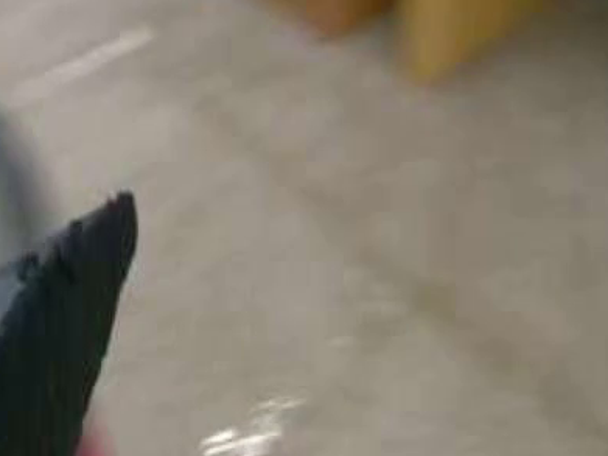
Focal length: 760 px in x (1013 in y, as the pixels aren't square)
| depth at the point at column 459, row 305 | 858 millimeters |
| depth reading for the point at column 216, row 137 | 1095 millimeters |
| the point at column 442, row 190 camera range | 996 millimeters |
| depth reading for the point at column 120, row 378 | 811 millimeters |
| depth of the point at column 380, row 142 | 1076 millimeters |
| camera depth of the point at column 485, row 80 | 1173 millimeters |
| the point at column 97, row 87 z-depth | 1192 millimeters |
